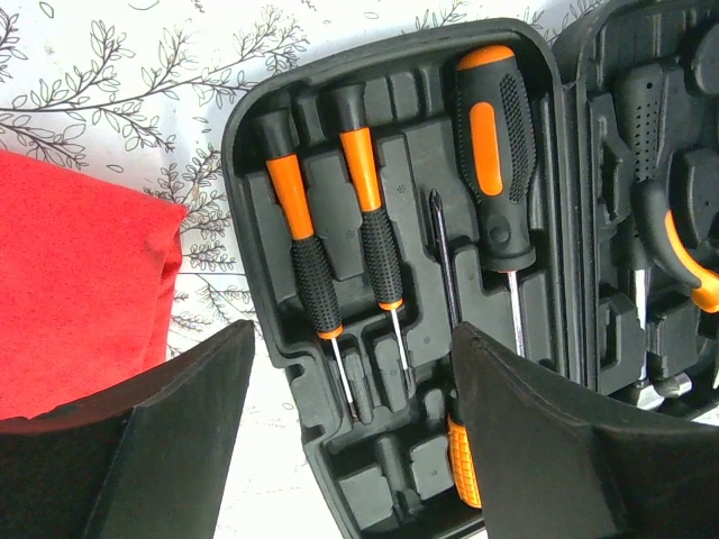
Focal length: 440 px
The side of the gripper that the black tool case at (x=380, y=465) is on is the right.
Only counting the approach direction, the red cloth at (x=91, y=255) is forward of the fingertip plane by 19 millimetres.
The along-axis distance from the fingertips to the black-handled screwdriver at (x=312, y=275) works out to 31 millimetres.
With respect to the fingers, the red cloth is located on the left.
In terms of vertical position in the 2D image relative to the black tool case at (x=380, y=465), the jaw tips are further up.
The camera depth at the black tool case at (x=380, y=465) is 222 millimetres.
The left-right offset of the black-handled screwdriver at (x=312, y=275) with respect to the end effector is 16 millimetres to the left.
